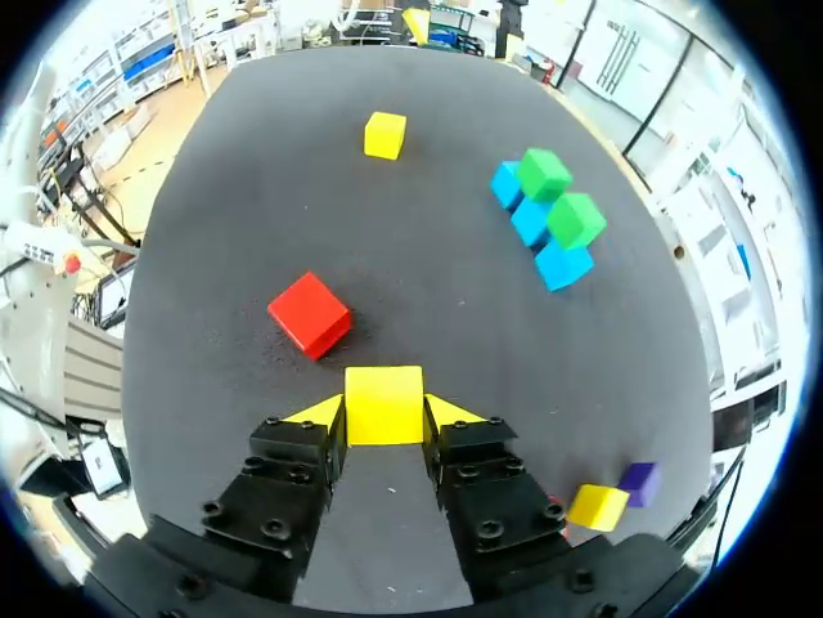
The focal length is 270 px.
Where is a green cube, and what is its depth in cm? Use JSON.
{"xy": [575, 222], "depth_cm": 14.4}
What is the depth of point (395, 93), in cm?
28.1
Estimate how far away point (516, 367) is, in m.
0.158
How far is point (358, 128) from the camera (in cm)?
23.5
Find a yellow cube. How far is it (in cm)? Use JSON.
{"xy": [383, 128], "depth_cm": 19.4}
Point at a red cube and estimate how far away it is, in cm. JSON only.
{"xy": [315, 321], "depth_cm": 12.4}
